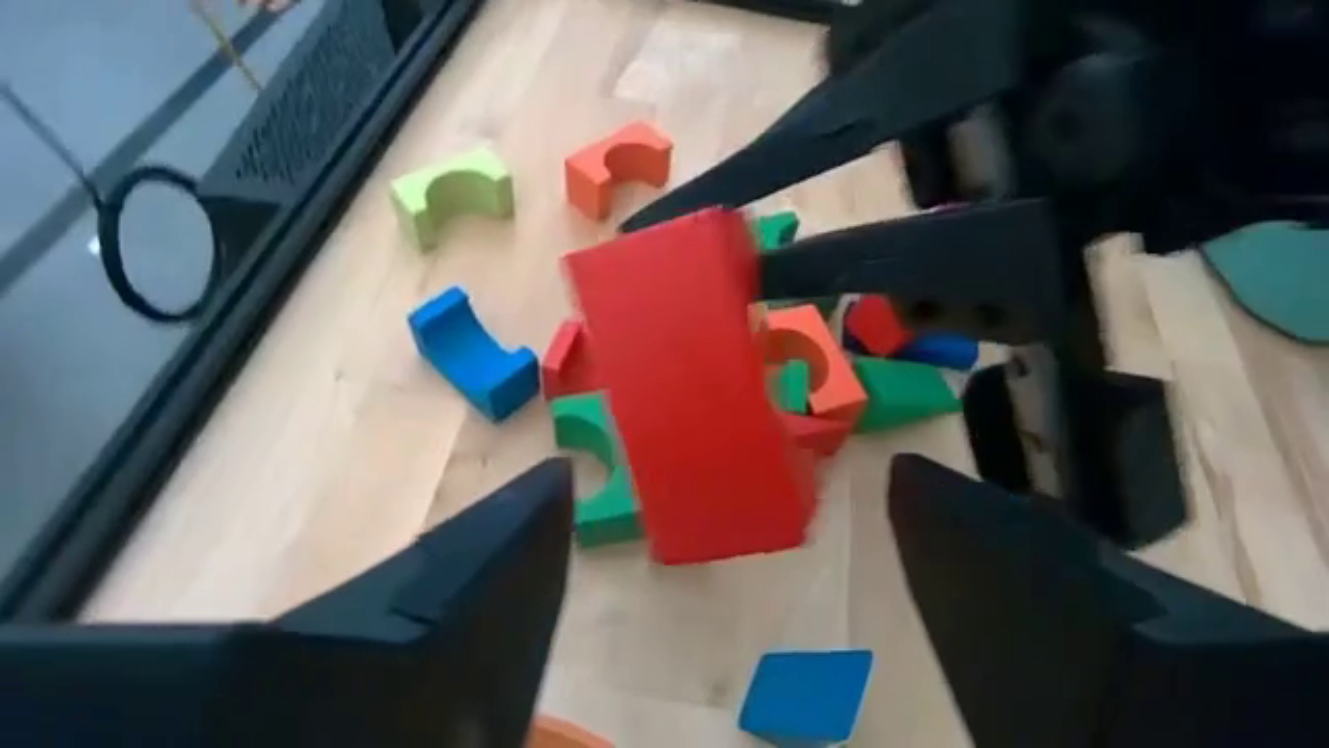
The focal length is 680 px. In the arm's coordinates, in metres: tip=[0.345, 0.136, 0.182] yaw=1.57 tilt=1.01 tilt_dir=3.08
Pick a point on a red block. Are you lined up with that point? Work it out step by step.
Red block: at (696, 395)
Where the gripper would land, going straight down: (719, 533)
Error right in the picture ≈ -0.006 m
Error up in the picture ≈ 0.018 m
Picture right, in the arm's axes = (cos(yaw), sin(yaw)) = (cos(1.57), sin(1.57)) = (0.001, 1.000)
Picture up, in the arm's axes = (-sin(yaw), cos(yaw)) = (-1.000, 0.001)
Move = error right × picture right + error up × picture up = -0.006 × (0.001, 1.000) + 0.018 × (-1.000, 0.001) = (-0.018, -0.006) m
New position = tip + move = (0.345, 0.136) + (-0.018, -0.006) = (0.327, 0.130) m
Length of the move = √((-0.018)² + (-0.006)²) = 0.019 m
Lined up (within 0.02 m)? 0.019 < 0.02, so yes
